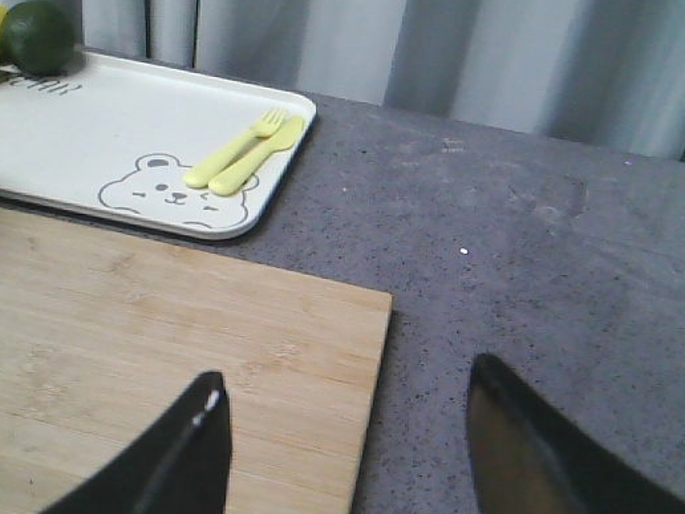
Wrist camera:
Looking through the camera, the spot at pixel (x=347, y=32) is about 713 millimetres away.
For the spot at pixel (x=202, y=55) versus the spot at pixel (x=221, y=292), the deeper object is the spot at pixel (x=202, y=55).
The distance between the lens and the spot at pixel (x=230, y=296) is 401 millimetres.
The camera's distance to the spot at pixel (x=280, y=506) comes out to 294 millimetres.
